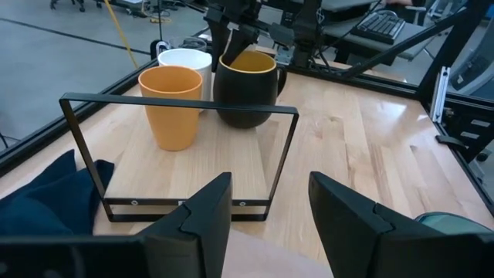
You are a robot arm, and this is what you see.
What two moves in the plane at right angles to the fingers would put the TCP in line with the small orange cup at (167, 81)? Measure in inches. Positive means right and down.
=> (-5, -1)
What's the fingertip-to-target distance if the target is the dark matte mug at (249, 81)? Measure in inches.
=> 11
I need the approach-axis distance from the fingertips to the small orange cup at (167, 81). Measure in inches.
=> 10
